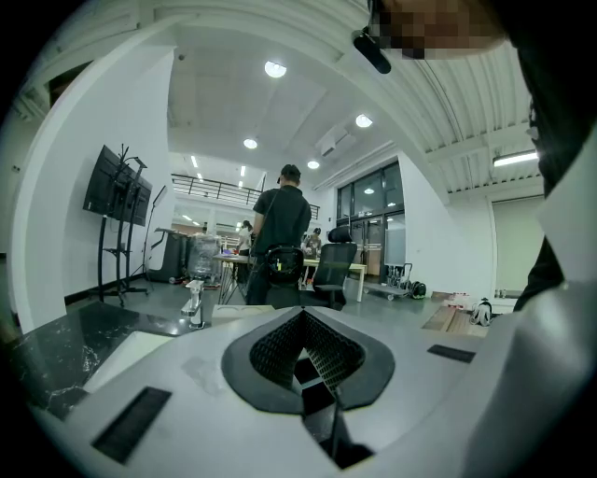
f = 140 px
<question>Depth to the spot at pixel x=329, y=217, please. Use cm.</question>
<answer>649</answer>
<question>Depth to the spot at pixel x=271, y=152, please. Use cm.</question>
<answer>572</answer>
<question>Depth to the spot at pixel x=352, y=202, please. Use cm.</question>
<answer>576</answer>
